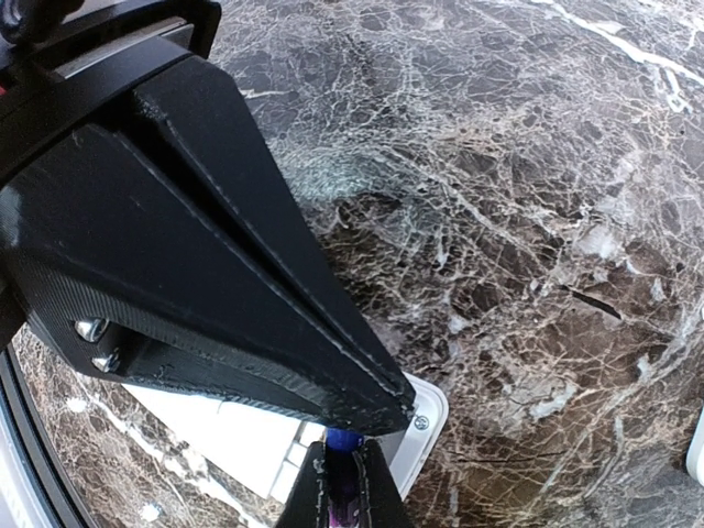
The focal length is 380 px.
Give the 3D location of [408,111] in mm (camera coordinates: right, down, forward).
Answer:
(25, -56, 129)

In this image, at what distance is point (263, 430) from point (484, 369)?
77 mm

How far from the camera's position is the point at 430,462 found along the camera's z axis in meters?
0.100

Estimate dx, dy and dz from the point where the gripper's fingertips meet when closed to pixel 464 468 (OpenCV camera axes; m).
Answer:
(0.036, 0.008, 0.003)

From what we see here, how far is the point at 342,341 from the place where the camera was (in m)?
0.064

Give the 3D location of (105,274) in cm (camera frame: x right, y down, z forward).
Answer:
(-2.7, 0.1, 3.7)

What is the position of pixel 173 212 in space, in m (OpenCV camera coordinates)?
(-0.022, -0.007, 0.046)

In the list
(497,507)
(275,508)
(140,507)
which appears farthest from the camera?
(140,507)

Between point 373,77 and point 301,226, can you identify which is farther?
point 373,77

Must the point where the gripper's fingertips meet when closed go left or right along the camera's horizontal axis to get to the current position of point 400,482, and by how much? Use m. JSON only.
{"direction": "right", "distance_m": 0.018}

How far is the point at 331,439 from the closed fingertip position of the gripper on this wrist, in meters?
0.012

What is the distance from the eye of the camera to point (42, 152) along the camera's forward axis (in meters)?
0.036

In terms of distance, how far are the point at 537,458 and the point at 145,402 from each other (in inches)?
6.04

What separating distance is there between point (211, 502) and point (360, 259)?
0.111 m

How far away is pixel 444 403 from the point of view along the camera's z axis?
103 mm

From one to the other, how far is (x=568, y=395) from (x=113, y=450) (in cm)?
19.3

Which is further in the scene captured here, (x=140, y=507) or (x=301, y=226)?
(x=140, y=507)

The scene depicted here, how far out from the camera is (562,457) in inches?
3.40

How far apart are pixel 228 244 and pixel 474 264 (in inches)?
3.18

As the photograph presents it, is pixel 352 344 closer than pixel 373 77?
Yes

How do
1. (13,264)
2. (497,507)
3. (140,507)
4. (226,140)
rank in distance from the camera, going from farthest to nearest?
(140,507) > (497,507) > (226,140) > (13,264)

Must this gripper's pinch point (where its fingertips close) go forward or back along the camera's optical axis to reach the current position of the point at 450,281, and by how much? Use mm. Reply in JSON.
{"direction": "forward", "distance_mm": 17}

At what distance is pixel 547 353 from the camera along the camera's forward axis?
0.096m

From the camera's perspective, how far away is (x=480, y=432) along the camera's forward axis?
97 mm

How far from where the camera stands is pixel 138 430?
0.468 feet

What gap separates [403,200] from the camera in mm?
122

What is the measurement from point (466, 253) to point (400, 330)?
0.031 meters
